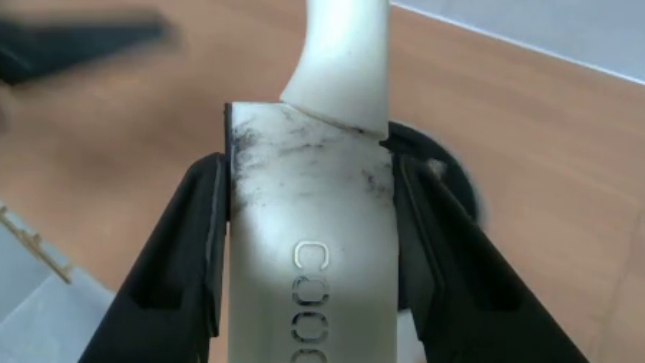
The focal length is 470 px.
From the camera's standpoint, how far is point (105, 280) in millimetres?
454

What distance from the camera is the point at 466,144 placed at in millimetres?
606

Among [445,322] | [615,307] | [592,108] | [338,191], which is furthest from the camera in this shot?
[592,108]

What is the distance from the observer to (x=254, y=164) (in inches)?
4.90

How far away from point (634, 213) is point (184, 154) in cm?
52.0

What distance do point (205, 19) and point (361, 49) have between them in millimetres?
746

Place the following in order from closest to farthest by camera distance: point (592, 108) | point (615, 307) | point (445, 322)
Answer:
point (445, 322)
point (615, 307)
point (592, 108)

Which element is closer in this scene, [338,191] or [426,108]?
[338,191]

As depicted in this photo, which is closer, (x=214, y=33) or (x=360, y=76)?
(x=360, y=76)

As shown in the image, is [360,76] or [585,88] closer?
[360,76]

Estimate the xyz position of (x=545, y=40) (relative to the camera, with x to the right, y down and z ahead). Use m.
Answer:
(0.302, -0.193, 0.669)

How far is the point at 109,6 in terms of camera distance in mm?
837

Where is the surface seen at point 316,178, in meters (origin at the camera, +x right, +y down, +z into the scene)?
(-0.002, -0.001, 0.125)

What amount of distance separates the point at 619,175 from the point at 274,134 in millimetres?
577

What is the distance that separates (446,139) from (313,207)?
0.514m

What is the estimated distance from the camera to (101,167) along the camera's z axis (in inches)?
22.13

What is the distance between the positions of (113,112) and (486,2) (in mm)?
548

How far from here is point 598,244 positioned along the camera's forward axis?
515 millimetres

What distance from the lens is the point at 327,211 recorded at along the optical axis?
12.3 cm

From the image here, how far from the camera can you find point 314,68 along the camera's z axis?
0.439ft

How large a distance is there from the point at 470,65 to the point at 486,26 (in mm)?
62

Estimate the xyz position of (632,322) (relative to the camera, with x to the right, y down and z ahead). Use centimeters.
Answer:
(28.3, 12.9, 45.7)

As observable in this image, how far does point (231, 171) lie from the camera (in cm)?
12.6
